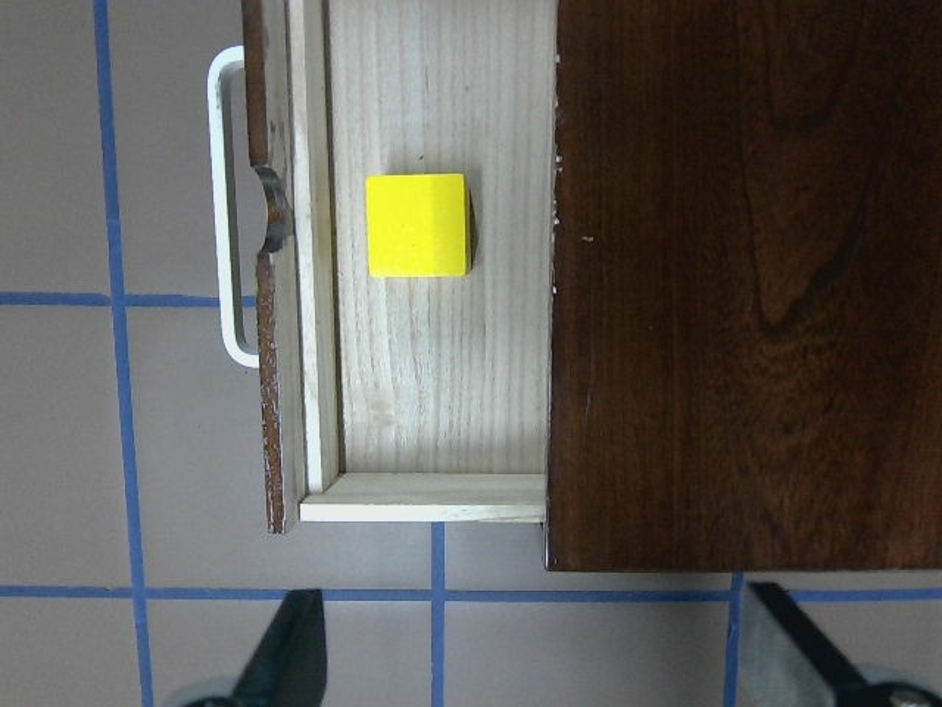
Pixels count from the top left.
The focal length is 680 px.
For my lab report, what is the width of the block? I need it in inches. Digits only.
2.0

